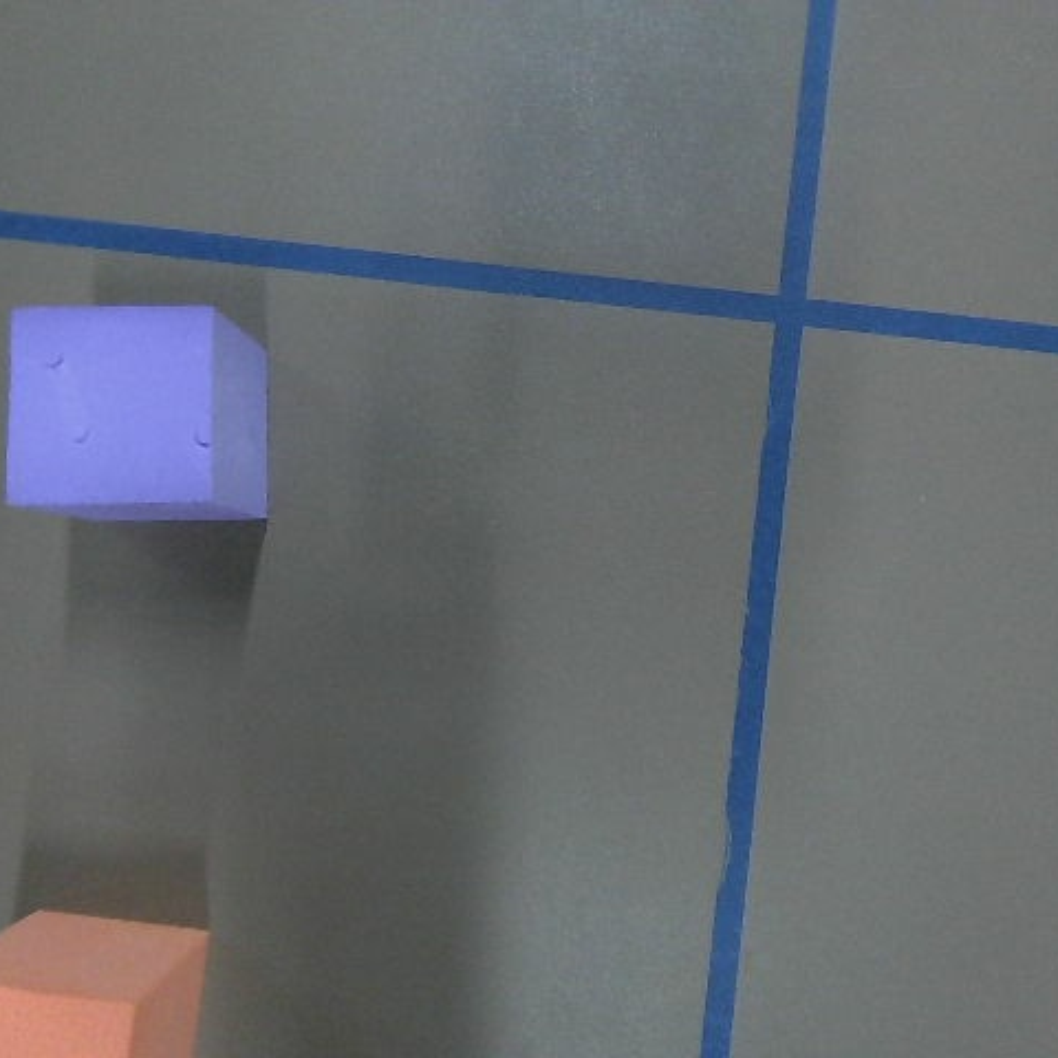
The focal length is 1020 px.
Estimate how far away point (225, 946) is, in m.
0.355
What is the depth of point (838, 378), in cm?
36.9
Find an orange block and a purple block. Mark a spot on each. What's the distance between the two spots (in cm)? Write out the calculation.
Orange block: pixel (65, 986), depth ≈ 29.7 cm
Purple block: pixel (139, 402), depth ≈ 30.5 cm
Offset in the image plane ≈ 17.3 cm
Depth offset = 30.5 - 29.7 = 0.8 cm
Distance = sqrt(offset in the image plane^2 + depth offset^2) = sqrt(17.3^2 + 0.8^2) = 17.3 cm
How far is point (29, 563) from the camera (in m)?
0.362
